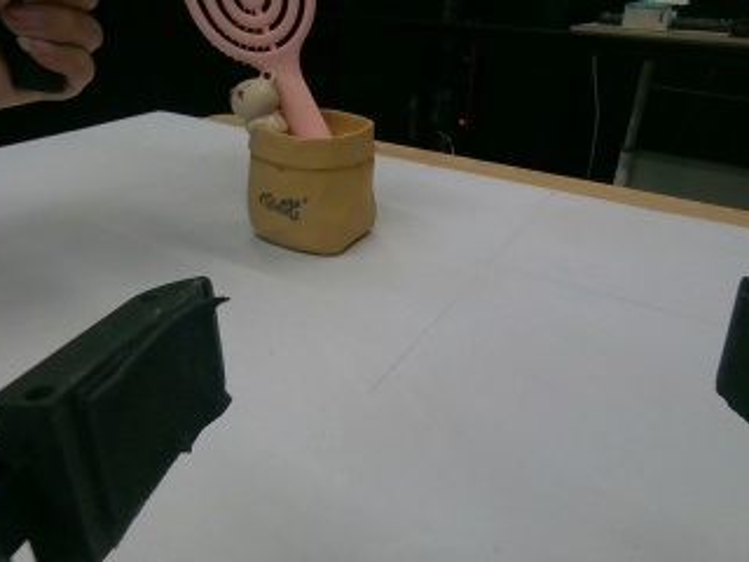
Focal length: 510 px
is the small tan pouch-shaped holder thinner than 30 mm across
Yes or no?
no
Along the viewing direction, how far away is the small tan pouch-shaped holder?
307 mm
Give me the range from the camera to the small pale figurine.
294 mm
